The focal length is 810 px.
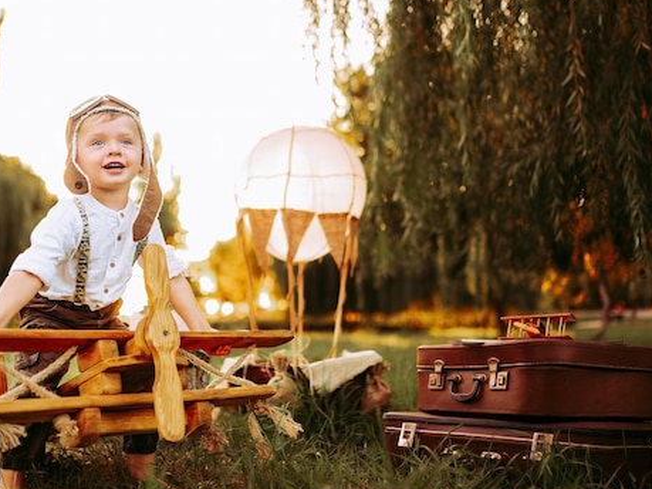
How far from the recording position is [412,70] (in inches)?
190

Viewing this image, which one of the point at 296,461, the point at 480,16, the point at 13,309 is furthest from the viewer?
the point at 480,16

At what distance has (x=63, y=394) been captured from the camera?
7.63ft

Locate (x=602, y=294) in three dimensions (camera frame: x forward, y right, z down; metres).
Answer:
(12.25, 4.15, 0.75)

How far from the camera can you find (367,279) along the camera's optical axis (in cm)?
1567

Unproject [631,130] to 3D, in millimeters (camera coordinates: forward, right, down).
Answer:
(3716, 1390, -521)

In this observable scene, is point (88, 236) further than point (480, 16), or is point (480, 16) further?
point (480, 16)

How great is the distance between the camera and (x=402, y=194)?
5.55m

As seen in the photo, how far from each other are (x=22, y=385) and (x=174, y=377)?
0.42m

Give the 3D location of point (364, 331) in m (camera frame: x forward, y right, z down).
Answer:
(17.48, 0.82, 1.88)

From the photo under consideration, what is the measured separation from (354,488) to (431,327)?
17.8m

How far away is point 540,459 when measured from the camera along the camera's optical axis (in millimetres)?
2580

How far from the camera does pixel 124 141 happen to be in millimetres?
2557

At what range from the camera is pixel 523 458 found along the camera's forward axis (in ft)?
8.68

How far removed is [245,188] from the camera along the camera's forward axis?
469cm

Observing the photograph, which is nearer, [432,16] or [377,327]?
[432,16]

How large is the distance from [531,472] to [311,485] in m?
0.77

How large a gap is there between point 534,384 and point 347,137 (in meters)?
7.92

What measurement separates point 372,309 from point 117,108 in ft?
48.1

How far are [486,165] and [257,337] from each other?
362 centimetres

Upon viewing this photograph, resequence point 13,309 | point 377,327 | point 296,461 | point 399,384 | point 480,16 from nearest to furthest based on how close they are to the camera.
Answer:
point 13,309 → point 296,461 → point 480,16 → point 399,384 → point 377,327

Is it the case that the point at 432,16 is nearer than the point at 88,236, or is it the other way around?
the point at 88,236

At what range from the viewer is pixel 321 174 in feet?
15.4
